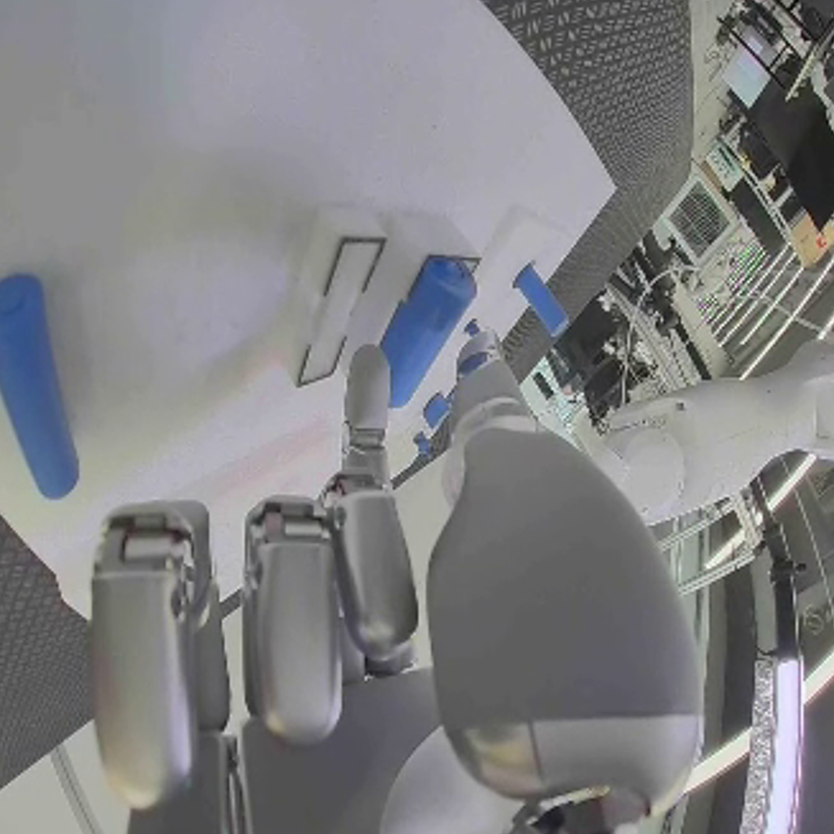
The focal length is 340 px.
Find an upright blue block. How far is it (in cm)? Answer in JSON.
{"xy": [427, 325], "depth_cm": 13.1}
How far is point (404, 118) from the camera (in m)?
0.084
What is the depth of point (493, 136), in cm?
11.2
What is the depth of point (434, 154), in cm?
10.3
